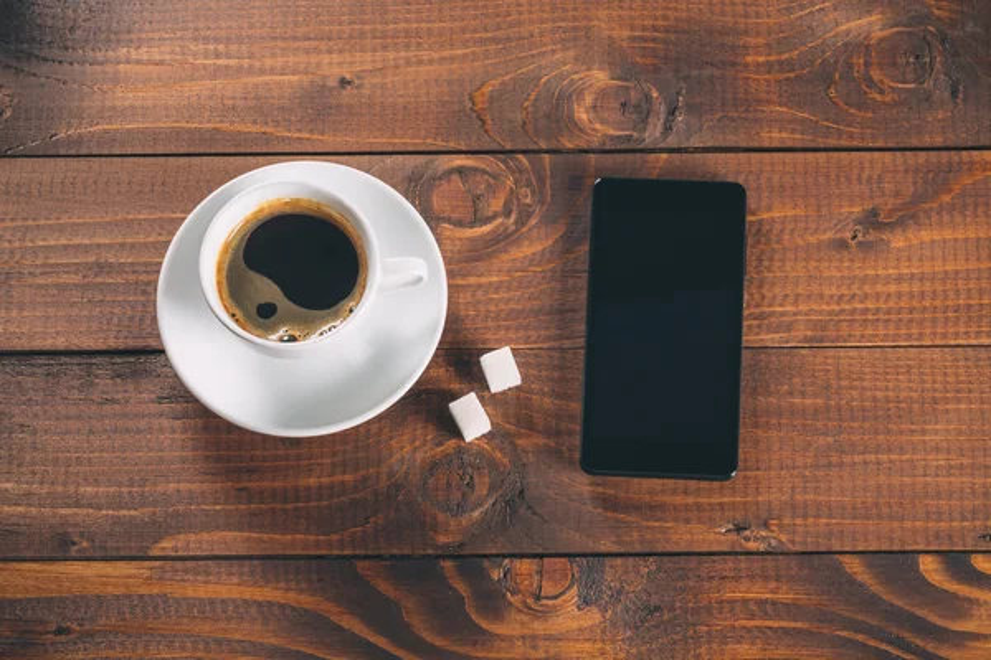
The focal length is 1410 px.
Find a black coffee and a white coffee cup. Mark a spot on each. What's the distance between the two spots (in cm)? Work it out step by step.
Black coffee: at (291, 271), depth ≈ 65.2 cm
White coffee cup: at (298, 190), depth ≈ 63.8 cm
Difference across the image ≈ 3.6 cm
Depth difference = 65.2 - 63.8 = 1.4 cm
Straight-line distance = √(difference across the image² + depth difference²) = √(3.6² + 1.4²) = 3.9 cm
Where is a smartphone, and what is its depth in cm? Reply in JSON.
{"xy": [664, 330], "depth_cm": 69.5}
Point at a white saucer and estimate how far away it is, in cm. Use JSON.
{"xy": [332, 367], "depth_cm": 65.3}
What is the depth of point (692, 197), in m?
0.698
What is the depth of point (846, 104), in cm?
71.7
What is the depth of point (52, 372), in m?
0.700
